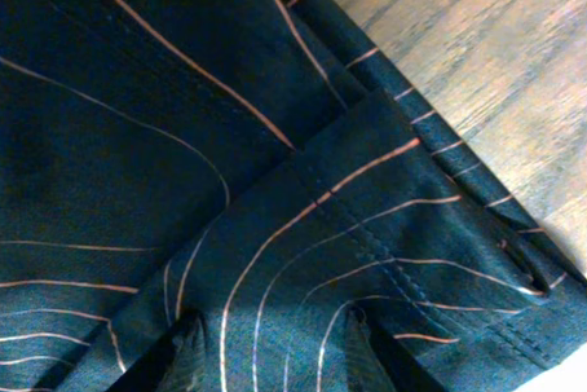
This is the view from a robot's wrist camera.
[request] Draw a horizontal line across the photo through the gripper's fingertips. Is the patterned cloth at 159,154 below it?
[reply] No.
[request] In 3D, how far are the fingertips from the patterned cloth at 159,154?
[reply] Around 4.9 cm.
